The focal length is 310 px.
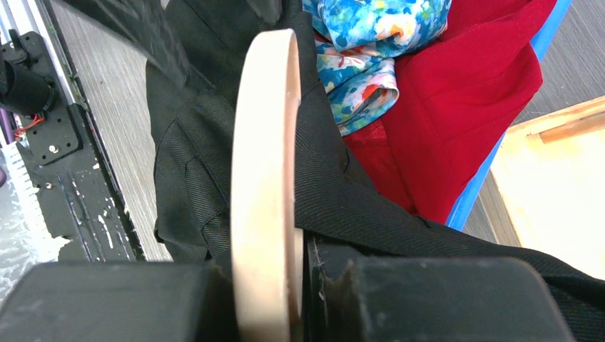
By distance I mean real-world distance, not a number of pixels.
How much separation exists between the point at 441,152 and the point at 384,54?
102 millimetres

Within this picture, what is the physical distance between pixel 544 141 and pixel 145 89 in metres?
0.538

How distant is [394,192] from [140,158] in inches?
13.67

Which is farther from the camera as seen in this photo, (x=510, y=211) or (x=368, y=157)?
(x=510, y=211)

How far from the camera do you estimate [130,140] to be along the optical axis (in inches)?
17.26

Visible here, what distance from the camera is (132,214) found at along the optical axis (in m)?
0.427

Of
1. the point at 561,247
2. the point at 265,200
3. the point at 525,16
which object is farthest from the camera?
the point at 561,247

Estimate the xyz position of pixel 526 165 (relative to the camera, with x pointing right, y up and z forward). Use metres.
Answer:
(0.283, 0.011, 0.380)

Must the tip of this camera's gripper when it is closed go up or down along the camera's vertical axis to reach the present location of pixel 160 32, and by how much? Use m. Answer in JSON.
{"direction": "up", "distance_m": 0.087}

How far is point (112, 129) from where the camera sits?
44.3cm

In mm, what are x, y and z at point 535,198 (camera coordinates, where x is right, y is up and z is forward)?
(291, -29, 376)

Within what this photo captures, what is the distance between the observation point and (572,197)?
1.222 ft

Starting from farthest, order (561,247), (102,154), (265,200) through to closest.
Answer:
(102,154), (561,247), (265,200)

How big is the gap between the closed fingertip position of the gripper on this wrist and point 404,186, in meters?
0.167

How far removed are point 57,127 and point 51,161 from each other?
0.050 meters

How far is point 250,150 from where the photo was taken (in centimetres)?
7.3

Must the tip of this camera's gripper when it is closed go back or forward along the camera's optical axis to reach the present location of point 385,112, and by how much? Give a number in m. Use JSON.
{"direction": "forward", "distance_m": 0.135}

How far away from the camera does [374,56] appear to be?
11.25 inches

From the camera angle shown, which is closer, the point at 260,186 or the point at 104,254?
the point at 260,186

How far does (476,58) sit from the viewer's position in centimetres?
25.0

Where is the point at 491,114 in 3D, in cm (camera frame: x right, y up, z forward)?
(15.8, 5.0, 25.0)

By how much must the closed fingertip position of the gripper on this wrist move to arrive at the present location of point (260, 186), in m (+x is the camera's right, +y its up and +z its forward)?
(-0.006, 0.015, -0.078)

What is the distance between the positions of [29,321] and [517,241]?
456mm

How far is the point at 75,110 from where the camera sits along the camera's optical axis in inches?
17.59

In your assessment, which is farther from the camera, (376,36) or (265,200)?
(376,36)

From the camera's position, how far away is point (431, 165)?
26.6 centimetres

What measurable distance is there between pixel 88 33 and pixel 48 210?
0.269 meters
